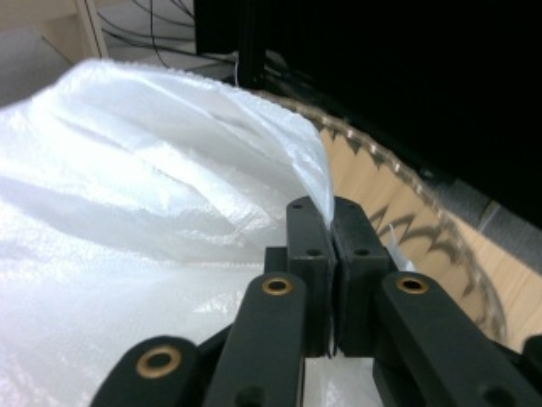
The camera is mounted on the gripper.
The z-distance from the camera to the spot at column 239, row 66 is 1485 millimetres.
The z-distance from the camera to the spot at column 263, row 290 is 72 millimetres.
The z-distance from the camera to the spot at column 322, row 209 is 108 millimetres.
The z-distance from the camera to the spot at column 80, row 19 is 1318 millimetres.
The z-distance from the camera to the spot at column 368, row 341 is 82 millimetres.
The z-distance from the camera to the spot at column 517, row 195 is 1106 millimetres.
The depth of the spot at column 44, row 17 is 1243 millimetres.
The spot at column 80, row 19 and the spot at column 517, row 195 are 1587 millimetres apart.
